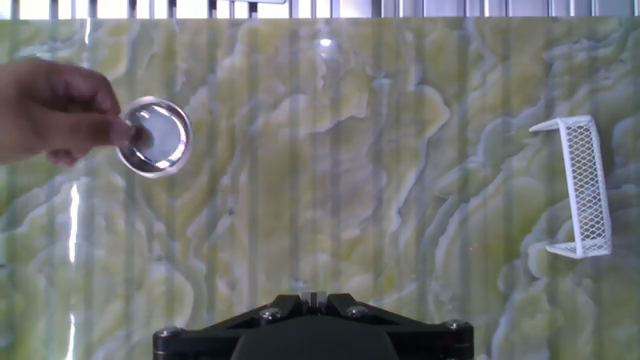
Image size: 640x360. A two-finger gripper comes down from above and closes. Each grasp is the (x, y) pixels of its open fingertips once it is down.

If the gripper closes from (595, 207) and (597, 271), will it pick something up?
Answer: Yes

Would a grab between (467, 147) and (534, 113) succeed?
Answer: No

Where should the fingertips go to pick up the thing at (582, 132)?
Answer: [[538, 190], [584, 185]]

